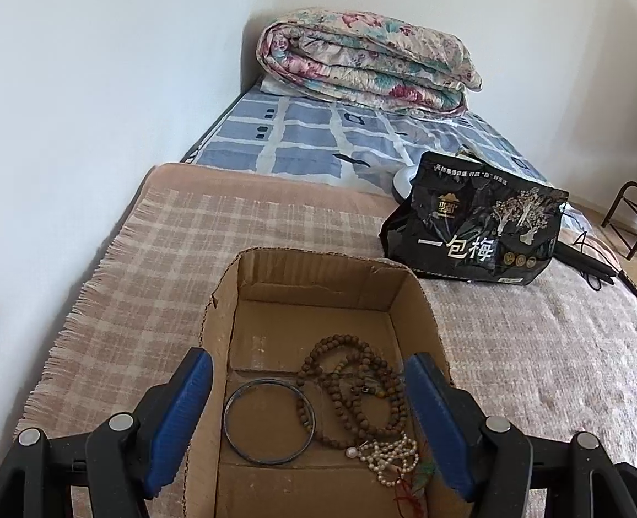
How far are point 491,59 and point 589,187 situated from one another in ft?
3.687

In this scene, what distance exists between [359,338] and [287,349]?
0.067m

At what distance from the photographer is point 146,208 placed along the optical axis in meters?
0.404

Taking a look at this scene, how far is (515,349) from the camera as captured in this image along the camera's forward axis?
13.02 inches

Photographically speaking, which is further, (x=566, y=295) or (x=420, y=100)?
(x=420, y=100)

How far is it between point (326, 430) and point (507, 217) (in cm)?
31.6

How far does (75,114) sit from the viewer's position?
246 millimetres

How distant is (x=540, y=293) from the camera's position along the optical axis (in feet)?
1.378

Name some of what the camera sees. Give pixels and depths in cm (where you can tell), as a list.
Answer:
- black snack bag [475, 220]: 36.3 cm
- dark metal bangle [269, 422]
- folded floral quilt [365, 63]: 93.7 cm
- open cardboard box [409, 295]: 30.2 cm
- white pearl strand [390, 457]

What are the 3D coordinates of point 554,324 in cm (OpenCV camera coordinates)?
(31.9, 8.6, 37.1)

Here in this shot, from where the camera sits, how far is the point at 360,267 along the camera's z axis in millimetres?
309

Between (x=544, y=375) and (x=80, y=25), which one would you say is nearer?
(x=80, y=25)

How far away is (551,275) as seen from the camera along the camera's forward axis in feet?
1.509

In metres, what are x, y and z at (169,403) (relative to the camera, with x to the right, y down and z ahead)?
(-0.040, 0.038, 0.078)

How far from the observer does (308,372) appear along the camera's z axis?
270 millimetres

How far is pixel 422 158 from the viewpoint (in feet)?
1.059

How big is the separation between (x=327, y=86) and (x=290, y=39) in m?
0.192

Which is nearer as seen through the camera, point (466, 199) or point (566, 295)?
point (466, 199)
